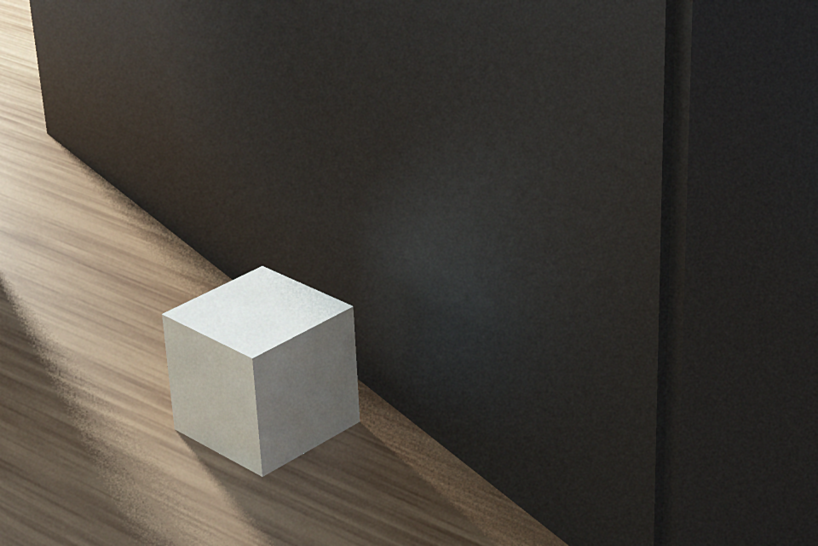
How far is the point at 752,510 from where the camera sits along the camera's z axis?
638 millimetres

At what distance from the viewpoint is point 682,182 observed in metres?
0.568

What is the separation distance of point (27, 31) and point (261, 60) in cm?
40.0

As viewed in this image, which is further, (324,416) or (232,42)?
(232,42)

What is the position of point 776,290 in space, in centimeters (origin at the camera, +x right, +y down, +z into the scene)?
(11.1, 0.5, 60.5)

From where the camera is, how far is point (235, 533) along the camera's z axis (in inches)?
27.10

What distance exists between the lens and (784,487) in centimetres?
64.3

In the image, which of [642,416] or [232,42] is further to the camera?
[232,42]

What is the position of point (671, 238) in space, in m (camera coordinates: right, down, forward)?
(0.076, -0.010, 0.580)

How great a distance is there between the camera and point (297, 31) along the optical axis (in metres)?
0.737

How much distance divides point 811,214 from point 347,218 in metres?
0.205

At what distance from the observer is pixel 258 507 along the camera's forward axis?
0.702 meters

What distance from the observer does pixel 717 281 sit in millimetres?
588

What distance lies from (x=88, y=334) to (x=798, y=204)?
33.6cm

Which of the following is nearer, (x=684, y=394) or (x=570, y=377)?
(x=684, y=394)

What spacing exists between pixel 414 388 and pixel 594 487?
0.360ft

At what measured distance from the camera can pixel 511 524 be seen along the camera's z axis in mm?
687
